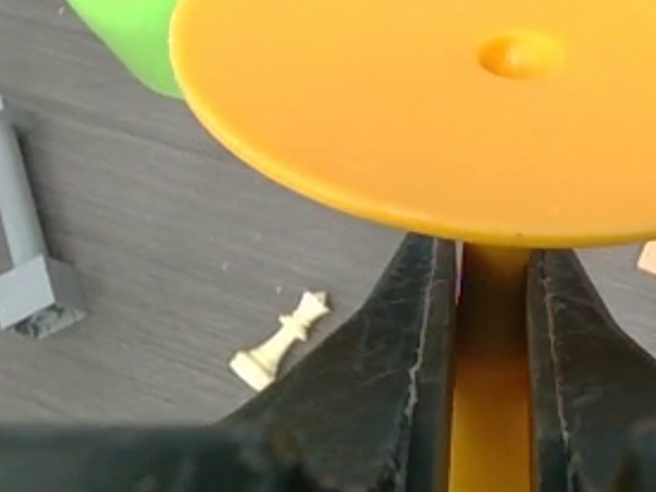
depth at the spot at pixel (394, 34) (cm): 11.6
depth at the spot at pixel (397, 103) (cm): 10.6
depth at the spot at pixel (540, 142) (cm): 10.2
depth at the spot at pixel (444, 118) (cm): 10.5
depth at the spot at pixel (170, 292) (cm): 58.5
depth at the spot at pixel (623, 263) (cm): 50.0
